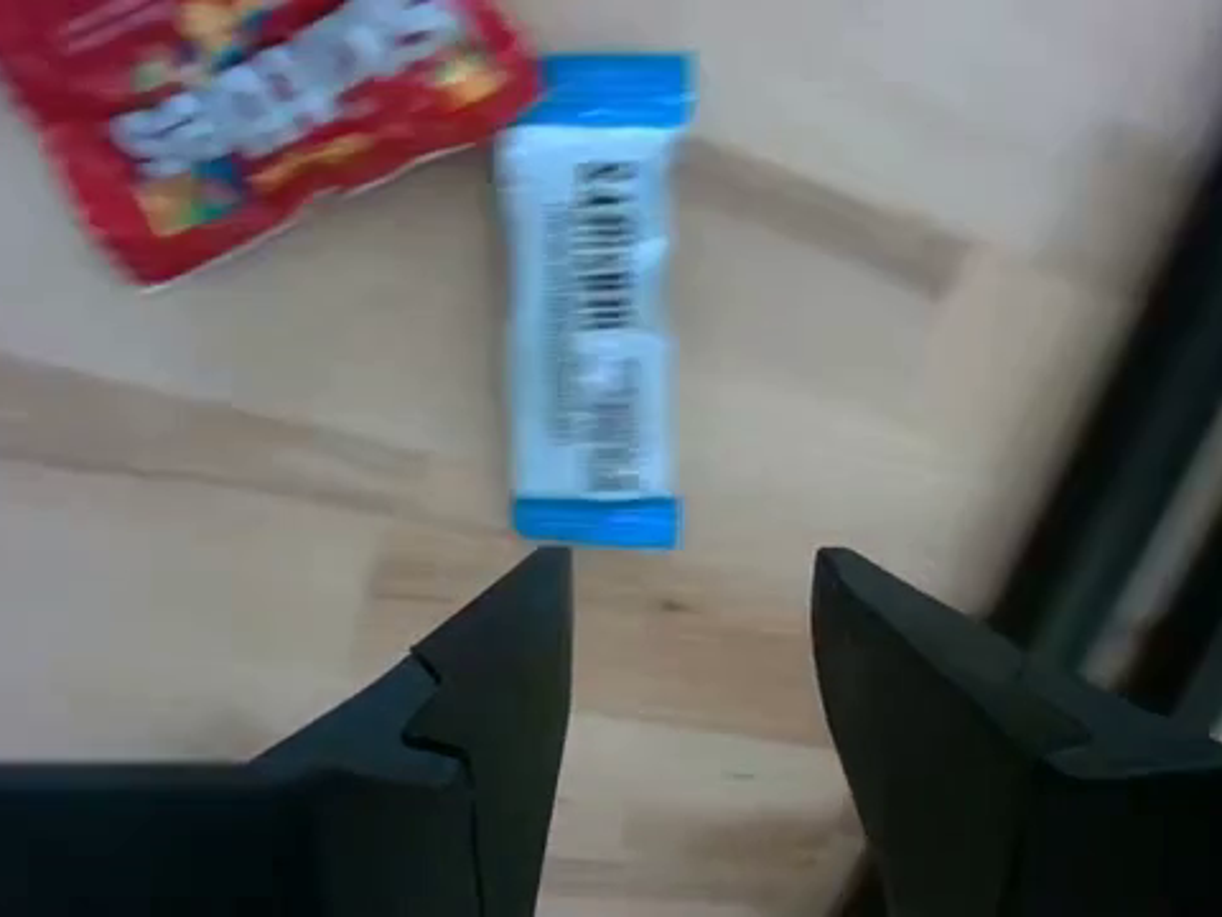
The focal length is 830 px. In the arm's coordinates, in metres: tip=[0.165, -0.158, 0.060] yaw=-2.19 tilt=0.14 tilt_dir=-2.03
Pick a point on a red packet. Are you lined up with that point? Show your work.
Red packet: pixel (243, 103)
Spot straight below the gripper: (646, 445)
Offset right in the image ≈ -0.066 m
Offset up in the image ≈ 0.062 m
Image right, in the arm's axes = (cos(yaw), sin(yaw)) = (cos(-2.19), sin(-2.19)) = (-0.580, -0.814)
Image up, in the arm's axes = (-sin(yaw), cos(yaw)) = (0.814, -0.580)
Move = offset right · image right + offset up · image up = -0.066 · (-0.580, -0.814) + 0.062 · (0.814, -0.580) = (0.089, 0.018) m
Target = tip + move = (0.165, -0.158) + (0.089, 0.018) = (0.254, -0.140) m
Distance to move = √(0.089² + 0.018²) = 0.091 m
Lined up (within 0.02 m)? 0.091 ≥ 0.02, so no
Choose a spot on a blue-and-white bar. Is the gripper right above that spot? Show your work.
Blue-and-white bar: pixel (586, 304)
Spot straight below the gripper: (646, 445)
Offset right in the image ≈ -0.012 m
Offset up in the image ≈ 0.028 m
Image right, in the arm's axes = (cos(yaw), sin(yaw)) = (cos(-2.19), sin(-2.19)) = (-0.580, -0.814)
Image up, in the arm's axes = (-sin(yaw), cos(yaw)) = (0.814, -0.580)
Move = offset right · image right + offset up · image up = -0.012 · (-0.580, -0.814) + 0.028 · (0.814, -0.580) = (0.030, -0.006) m
Target = tip + move = (0.165, -0.158) + (0.030, -0.006) = (0.195, -0.164) m
Distance to move = √(0.030² + (-0.006)²) = 0.031 m
Lined up (within 0.02 m)? 0.031 ≥ 0.02, so no
